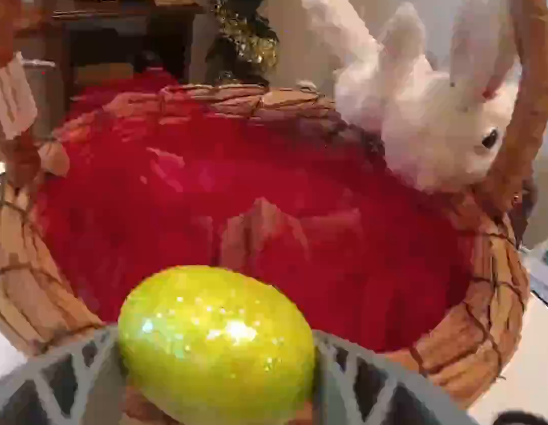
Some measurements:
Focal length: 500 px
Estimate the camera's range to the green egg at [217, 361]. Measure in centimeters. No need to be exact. about 9 centimeters
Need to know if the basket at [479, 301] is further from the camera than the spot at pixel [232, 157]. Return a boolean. false
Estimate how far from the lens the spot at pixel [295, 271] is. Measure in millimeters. about 231 millimeters
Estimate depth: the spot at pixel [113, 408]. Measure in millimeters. about 98 millimeters
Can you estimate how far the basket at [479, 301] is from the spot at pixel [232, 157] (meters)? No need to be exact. about 0.17 meters
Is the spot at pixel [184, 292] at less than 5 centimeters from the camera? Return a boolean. false
